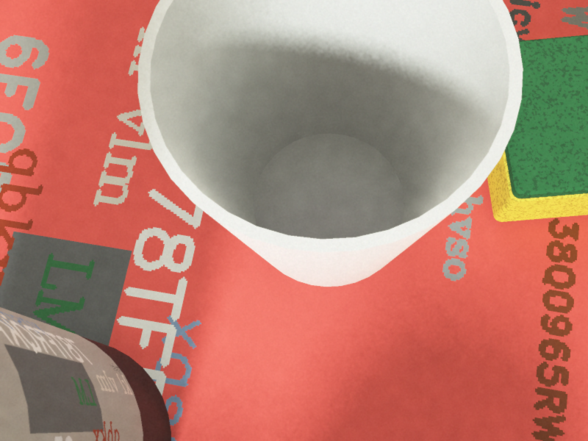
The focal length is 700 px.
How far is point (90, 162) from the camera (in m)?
0.28
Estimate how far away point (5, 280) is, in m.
0.27
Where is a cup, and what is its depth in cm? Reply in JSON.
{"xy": [329, 120], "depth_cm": 26.8}
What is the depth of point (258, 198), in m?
0.27
